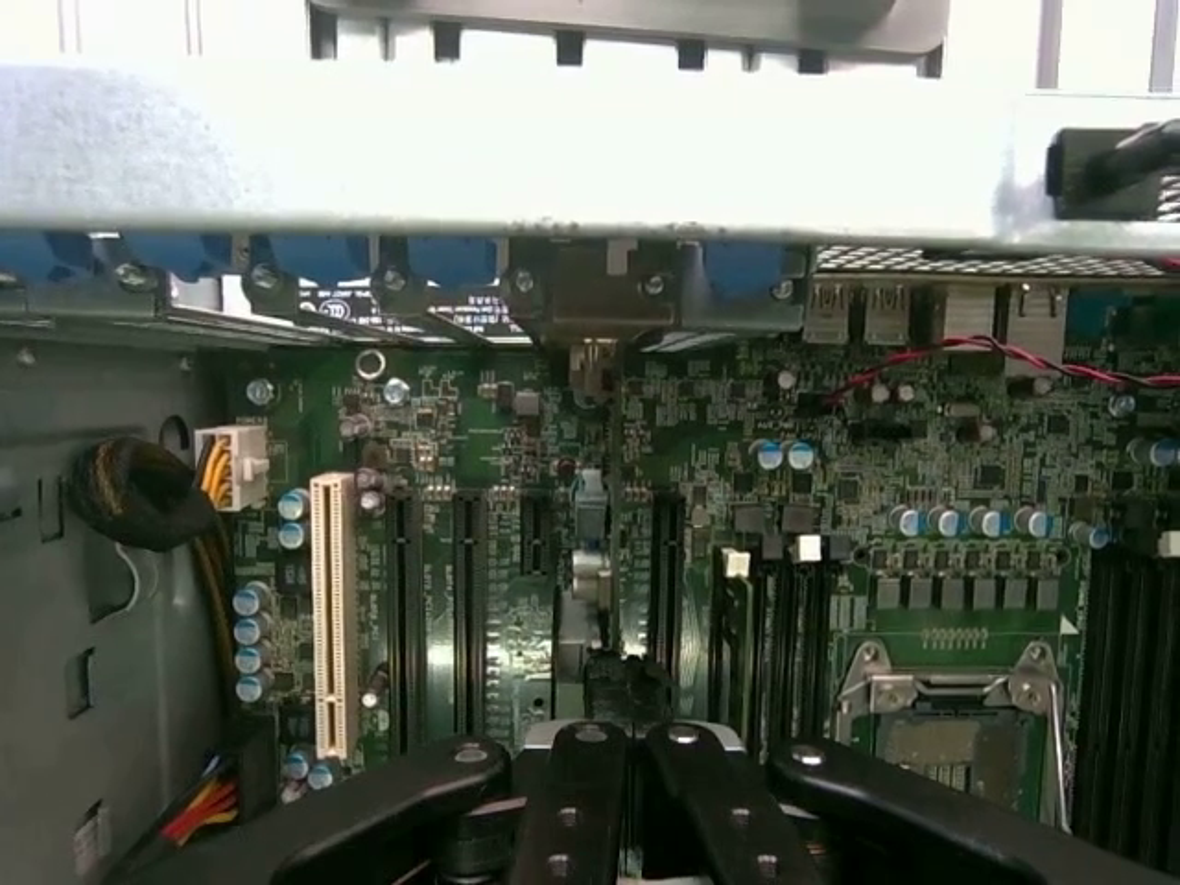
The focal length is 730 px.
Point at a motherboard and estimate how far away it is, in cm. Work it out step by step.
Position in the image: (845, 544)
Endpoints: (234, 547), (1094, 556)
Size in pixels = sqrt((1094 - 234)**2 + (556 - 547)**2) = 860 px
True size ~ 27.5 cm
Depth = focal length * true size / size in pixels = 730 * 27.5 / 860 = 23.3 cm
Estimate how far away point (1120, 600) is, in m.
0.233
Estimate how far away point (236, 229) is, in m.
0.074
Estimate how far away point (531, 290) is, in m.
0.114
